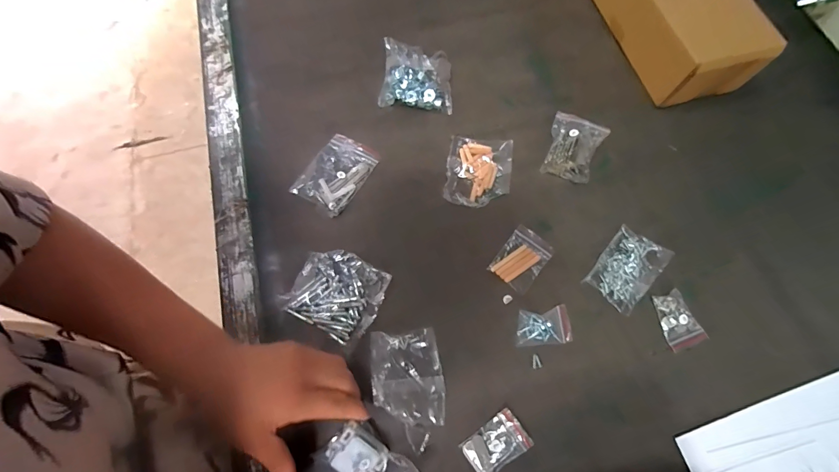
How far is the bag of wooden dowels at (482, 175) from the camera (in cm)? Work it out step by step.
Edge pixels: (478, 140), (478, 207)
Physical span ≈ 8.2 cm
Span in pixels = 207 - 140 = 67 px
Focal length ≈ 360 px
Distance = focal length · physical span / span in pixels = 360 · 8.2 / 67 = 44.1 cm
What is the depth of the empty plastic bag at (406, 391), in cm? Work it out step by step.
Edge pixels: (407, 333), (418, 455)
Physical span ≈ 12.0 cm
Span in pixels = √((418 - 407)² + (455 - 333)²) = 122 px
Distance = focal length · physical span / span in pixels = 360 · 12.0 / 122 = 35.4 cm
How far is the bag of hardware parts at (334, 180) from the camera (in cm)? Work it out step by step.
Edge pixels: (359, 142), (313, 202)
Physical span ≈ 9.2 cm
Span in pixels = √((359 - 313)² + (202 - 142)²) = 76 px
Distance = focal length · physical span / span in pixels = 360 · 9.2 / 76 = 43.6 cm
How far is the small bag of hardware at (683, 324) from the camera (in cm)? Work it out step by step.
Edge pixels: (654, 295), (683, 349)
Physical span ≈ 6.6 cm
Span in pixels = √((683 - 654)² + (349 - 295)²) = 61 px
Distance = focal length · physical span / span in pixels = 360 · 6.6 / 61 = 39.0 cm
